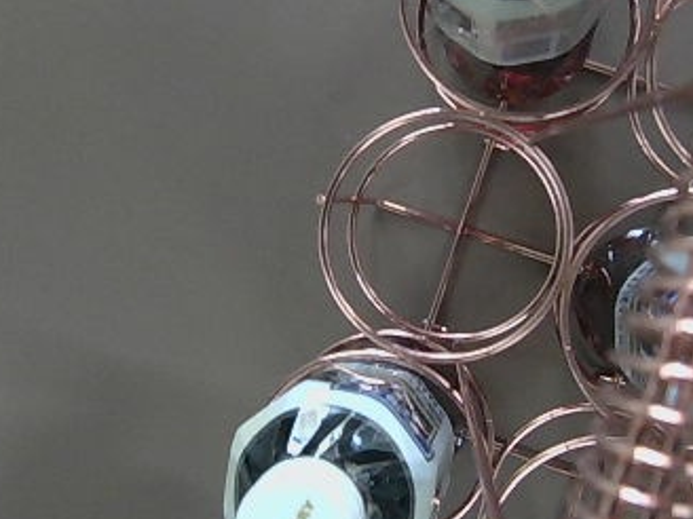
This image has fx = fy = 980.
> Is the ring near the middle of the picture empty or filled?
It is empty.
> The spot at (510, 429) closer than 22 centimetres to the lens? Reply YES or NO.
NO
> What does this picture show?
A copper-coloured wire rack with round holders, some containing labelled containers, seen from above on a plain grey-brown surface.
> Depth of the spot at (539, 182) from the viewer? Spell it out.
forty-four centimetres
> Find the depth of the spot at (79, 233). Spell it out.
forty-seven centimetres
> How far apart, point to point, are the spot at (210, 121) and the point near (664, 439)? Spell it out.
twenty-nine centimetres
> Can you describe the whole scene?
A shiny copper-coloured wire rack made of connected rings stands on a plain grey-brown surface. Some rings hold containers with pale labels, including one with a white round top near the bottom and one with reddish contents at the top. The ring near the middle is empty, with two thin wires crossing beneath it.
